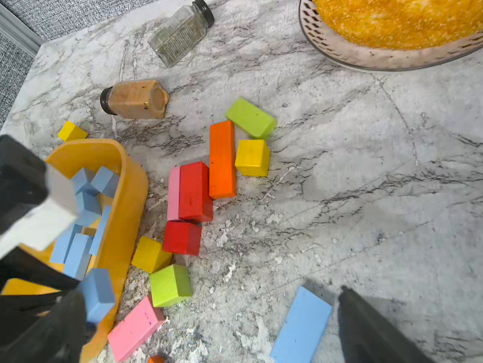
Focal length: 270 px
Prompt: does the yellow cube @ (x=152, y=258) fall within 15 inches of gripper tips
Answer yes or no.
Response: Yes

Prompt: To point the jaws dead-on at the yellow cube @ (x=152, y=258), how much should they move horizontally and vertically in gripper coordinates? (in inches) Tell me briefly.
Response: Shift 2.7 inches to the left and 5.3 inches down.

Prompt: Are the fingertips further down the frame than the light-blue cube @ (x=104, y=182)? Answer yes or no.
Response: Yes.

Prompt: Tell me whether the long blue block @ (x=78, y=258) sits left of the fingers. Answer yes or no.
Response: Yes

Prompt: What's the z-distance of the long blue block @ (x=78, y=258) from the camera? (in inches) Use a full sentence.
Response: The long blue block @ (x=78, y=258) has a depth from the camera of 13.7 inches.

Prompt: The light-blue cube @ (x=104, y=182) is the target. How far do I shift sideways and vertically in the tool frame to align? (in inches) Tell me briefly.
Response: Go 6.0 inches to the left and 4.2 inches down.

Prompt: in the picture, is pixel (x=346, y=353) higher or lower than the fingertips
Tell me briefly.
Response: Pixel (x=346, y=353) is lower in the picture.

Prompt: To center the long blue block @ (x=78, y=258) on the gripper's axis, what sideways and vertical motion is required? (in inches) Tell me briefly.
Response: Go 7.0 inches to the left and 7.0 inches down.

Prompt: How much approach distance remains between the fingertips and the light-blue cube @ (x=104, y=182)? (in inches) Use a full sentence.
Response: In the pointing direction, the distance still to close between the jaws and the light-blue cube @ (x=104, y=182) is 9.8 inches.

